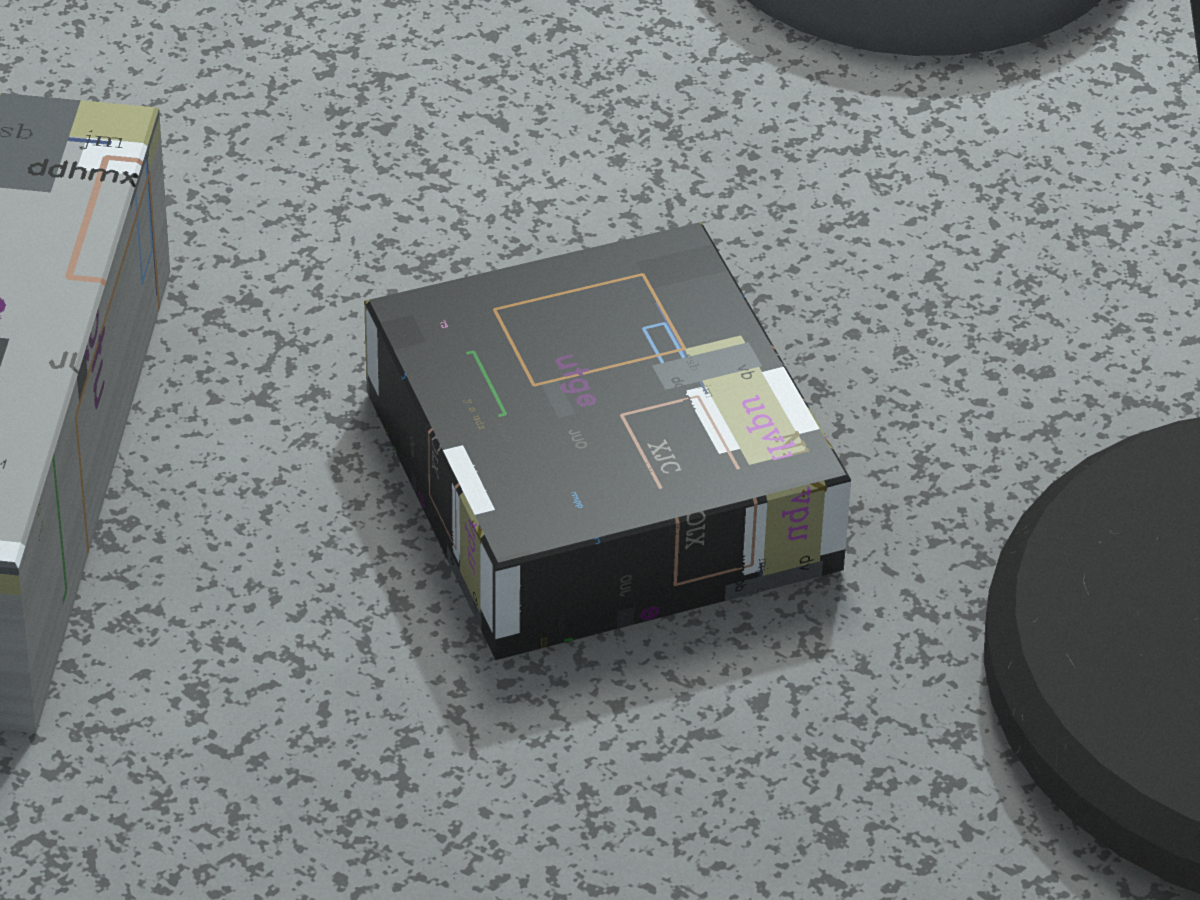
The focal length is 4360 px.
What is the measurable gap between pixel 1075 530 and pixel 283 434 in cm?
16.2

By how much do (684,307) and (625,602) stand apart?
6.7 cm

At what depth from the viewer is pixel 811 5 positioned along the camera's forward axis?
96.7 centimetres

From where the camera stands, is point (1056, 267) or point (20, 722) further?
point (1056, 267)

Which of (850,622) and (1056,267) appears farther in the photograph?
(1056,267)

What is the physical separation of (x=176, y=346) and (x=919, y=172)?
0.546 ft

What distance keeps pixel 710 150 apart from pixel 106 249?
0.156 m

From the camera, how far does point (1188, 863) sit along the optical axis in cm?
78.6

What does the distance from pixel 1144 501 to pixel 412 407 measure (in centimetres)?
14.3

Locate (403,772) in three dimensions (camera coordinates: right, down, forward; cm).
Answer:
(-3.7, 6.0, 81.4)

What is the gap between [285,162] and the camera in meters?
0.938

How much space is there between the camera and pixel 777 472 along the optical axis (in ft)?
2.740

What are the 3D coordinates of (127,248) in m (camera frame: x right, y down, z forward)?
(-0.093, -0.040, 0.861)

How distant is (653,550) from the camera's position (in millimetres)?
829

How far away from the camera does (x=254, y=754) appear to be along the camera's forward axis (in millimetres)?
817

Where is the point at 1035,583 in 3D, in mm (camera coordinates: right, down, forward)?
(83, 25, 827)

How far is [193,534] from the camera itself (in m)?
0.858

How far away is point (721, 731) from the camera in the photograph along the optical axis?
0.823 m

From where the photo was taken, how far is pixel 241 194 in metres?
0.931

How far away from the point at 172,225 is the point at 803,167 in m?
0.136

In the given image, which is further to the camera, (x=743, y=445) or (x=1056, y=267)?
(x=1056, y=267)
